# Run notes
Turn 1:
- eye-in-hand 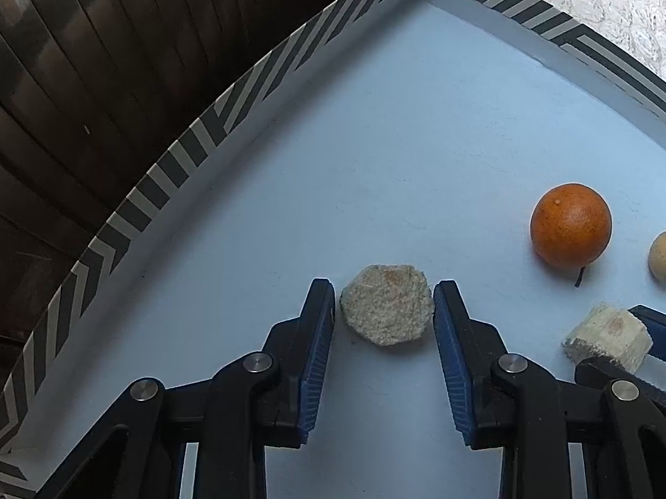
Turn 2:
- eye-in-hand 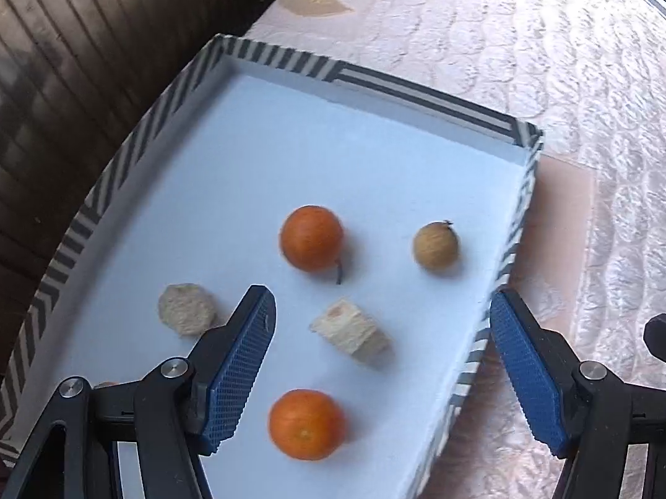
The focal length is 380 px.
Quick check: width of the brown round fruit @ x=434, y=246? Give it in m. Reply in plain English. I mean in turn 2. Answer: It's about 0.024 metres across.
